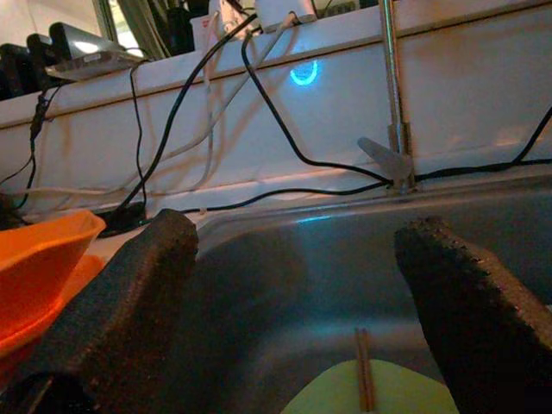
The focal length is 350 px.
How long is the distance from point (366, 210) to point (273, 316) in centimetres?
18.2

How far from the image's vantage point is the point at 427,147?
0.495 metres

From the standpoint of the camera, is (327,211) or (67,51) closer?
(327,211)

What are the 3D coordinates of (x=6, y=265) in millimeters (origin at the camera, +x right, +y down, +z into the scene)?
(-165, 39, 210)

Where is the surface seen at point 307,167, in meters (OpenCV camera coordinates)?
(0.048, -0.051, 0.527)

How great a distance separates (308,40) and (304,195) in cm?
21.6

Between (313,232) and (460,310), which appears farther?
(313,232)

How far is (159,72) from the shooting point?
498 millimetres

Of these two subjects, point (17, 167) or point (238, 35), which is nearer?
point (238, 35)

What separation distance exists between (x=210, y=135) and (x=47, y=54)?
1.128 feet

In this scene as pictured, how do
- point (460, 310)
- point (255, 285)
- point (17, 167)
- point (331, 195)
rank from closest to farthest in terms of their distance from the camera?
point (460, 310)
point (255, 285)
point (331, 195)
point (17, 167)

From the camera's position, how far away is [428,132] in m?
0.488

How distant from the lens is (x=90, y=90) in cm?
52.8

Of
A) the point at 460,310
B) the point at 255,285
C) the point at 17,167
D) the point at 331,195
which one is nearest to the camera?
the point at 460,310

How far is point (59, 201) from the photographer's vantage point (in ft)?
2.041

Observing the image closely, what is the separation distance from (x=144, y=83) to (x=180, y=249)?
1.611ft

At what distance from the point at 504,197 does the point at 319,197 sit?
9.25 inches

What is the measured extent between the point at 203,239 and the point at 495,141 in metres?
0.418

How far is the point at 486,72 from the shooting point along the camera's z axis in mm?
446

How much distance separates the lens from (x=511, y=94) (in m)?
0.451

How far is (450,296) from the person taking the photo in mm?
76

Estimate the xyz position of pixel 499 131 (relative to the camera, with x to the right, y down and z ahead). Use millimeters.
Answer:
(307, -95, 469)

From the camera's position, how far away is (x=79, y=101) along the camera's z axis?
1.768 feet
